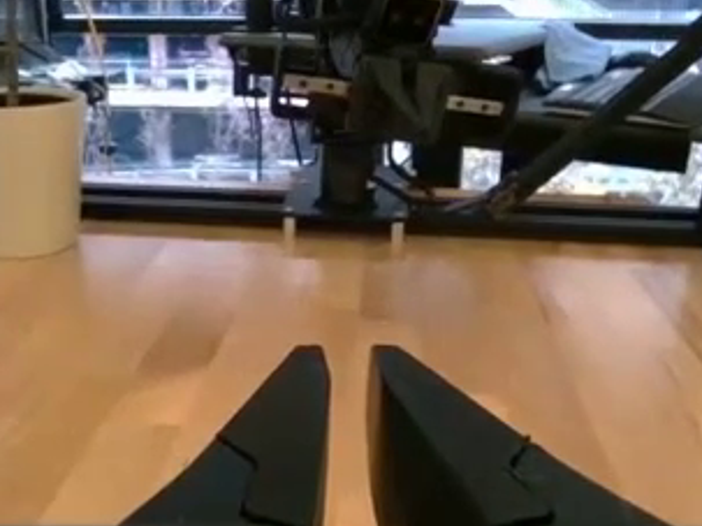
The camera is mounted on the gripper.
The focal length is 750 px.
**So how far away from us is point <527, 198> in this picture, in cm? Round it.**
78 centimetres

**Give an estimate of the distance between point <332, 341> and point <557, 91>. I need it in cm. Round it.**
72 centimetres

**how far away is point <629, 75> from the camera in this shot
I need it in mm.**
1244 millimetres

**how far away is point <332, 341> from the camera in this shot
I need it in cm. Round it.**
55 centimetres

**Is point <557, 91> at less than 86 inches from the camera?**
yes

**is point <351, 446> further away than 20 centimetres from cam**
yes

